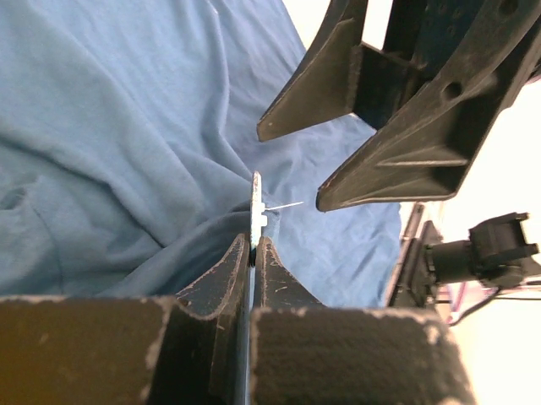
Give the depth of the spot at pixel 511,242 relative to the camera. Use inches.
16.6
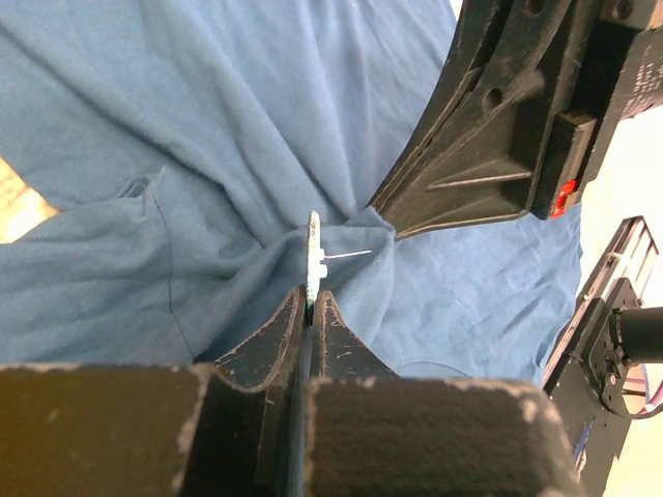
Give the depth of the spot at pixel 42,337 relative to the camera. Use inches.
6.2
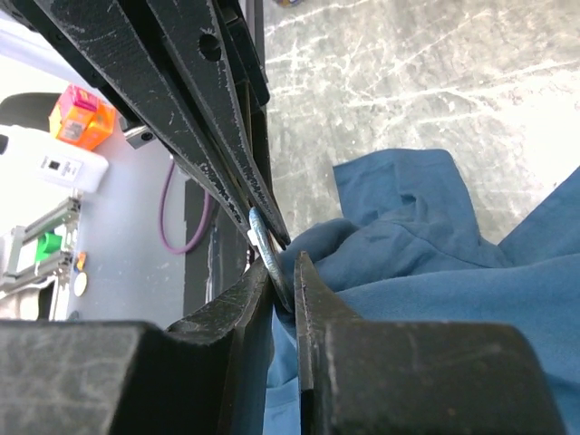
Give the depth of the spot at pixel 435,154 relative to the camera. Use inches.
12.1
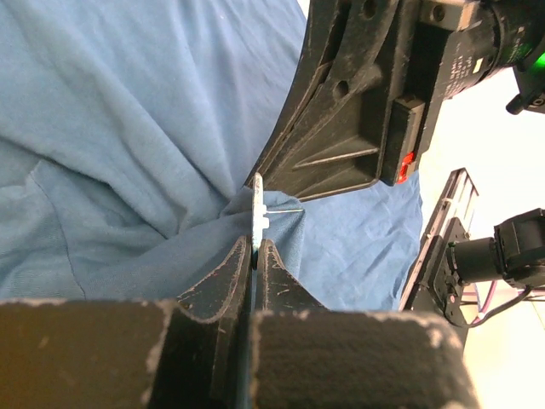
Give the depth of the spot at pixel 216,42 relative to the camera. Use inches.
11.7
